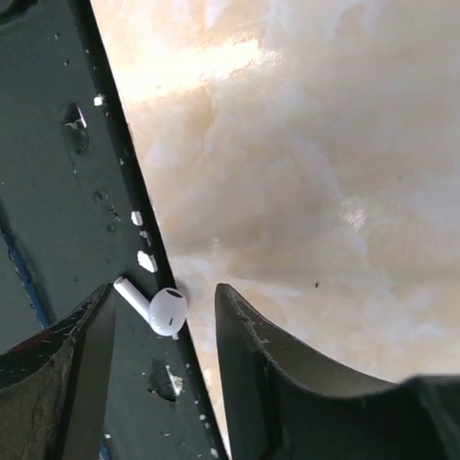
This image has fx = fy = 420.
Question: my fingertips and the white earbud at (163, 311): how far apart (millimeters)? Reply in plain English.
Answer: Straight-line range from the fingertips to the white earbud at (163, 311): 19 millimeters.

